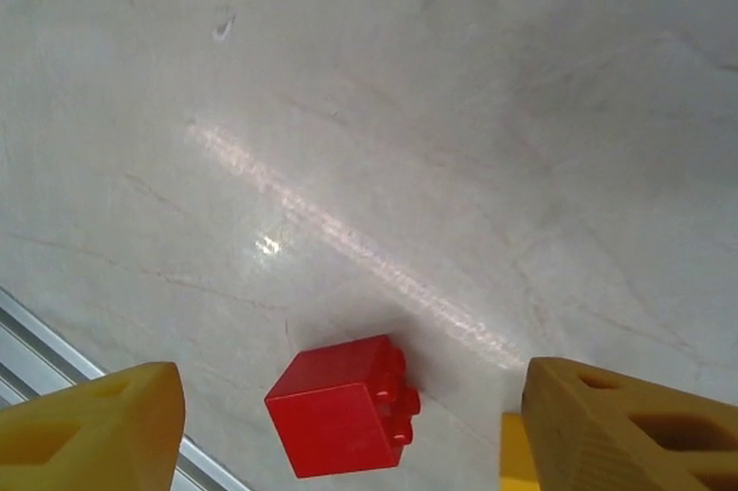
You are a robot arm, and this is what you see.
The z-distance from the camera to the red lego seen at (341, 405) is 16.8 centimetres.
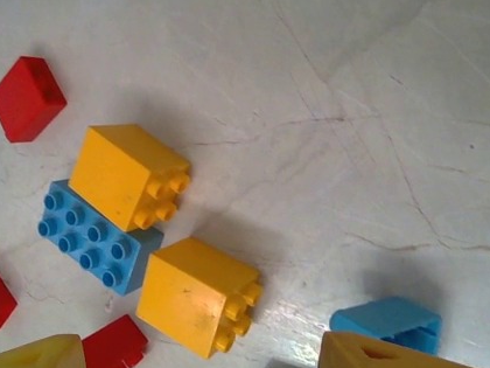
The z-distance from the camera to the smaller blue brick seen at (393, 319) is 15.3 centimetres.
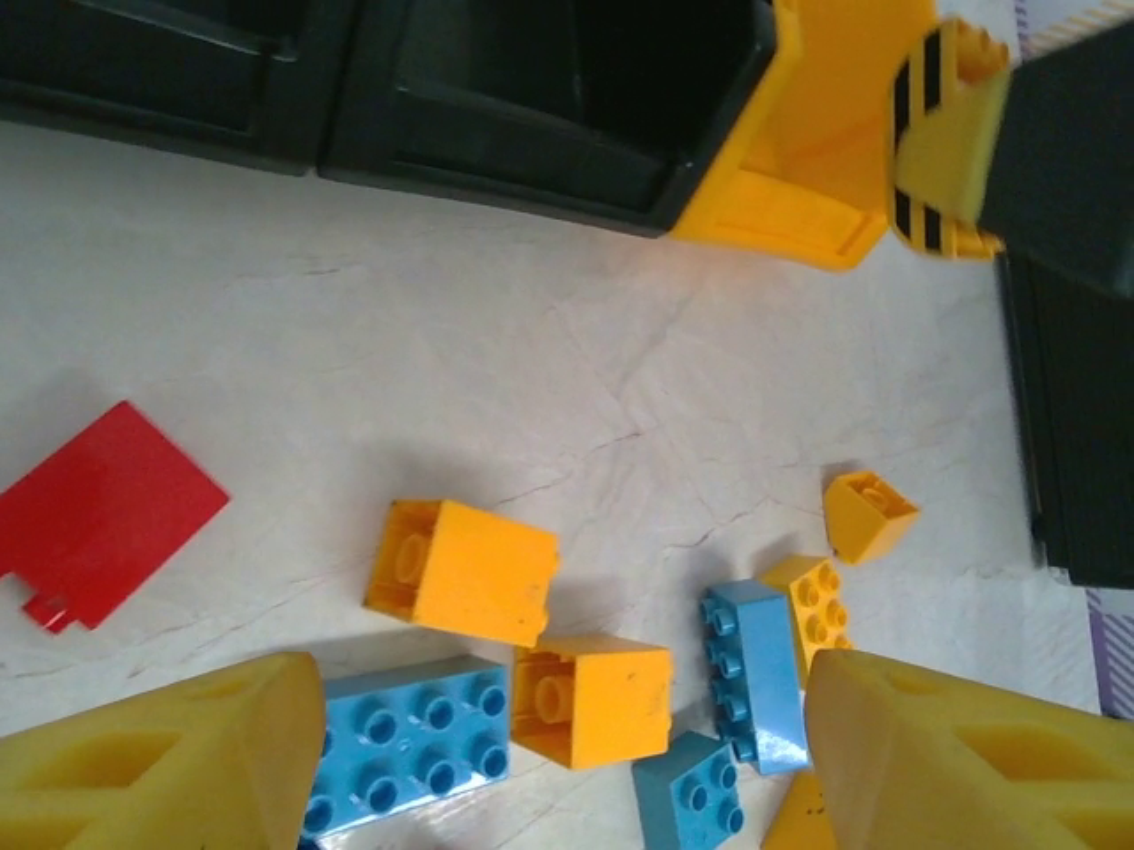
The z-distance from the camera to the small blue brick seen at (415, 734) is 17.8 centimetres.
